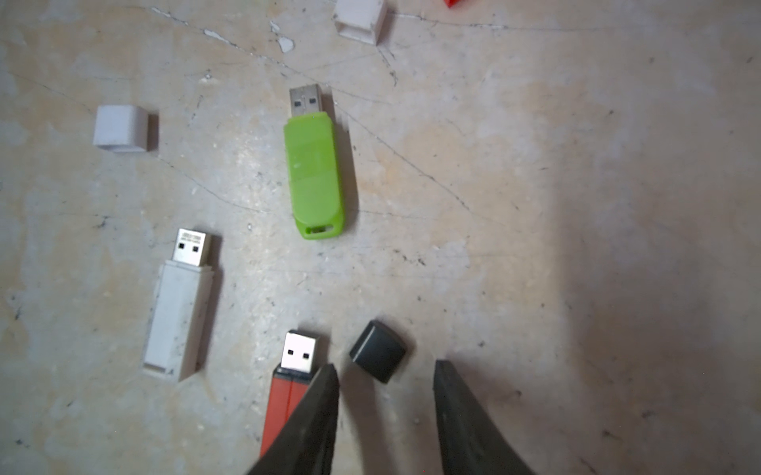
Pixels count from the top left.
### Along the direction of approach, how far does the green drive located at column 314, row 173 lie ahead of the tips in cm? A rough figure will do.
Approx. 4 centimetres.

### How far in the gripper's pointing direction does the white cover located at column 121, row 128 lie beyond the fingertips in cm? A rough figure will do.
Approx. 5 centimetres.

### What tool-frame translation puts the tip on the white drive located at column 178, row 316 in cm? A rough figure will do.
Left: 8 centimetres, then up: 2 centimetres, then forward: 1 centimetre.

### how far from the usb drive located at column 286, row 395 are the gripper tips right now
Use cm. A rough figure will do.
Approx. 4 centimetres.

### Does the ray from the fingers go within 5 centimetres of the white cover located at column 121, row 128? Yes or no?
No.

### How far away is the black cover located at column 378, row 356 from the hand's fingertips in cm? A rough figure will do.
Approx. 1 centimetre.

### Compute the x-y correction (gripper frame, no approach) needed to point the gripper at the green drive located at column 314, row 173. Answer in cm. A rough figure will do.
In the gripper's own frame, pointing the fingers straight at the green drive located at column 314, row 173 calls for a shift of 3 centimetres left and 6 centimetres up.

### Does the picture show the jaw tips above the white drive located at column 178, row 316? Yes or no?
No.

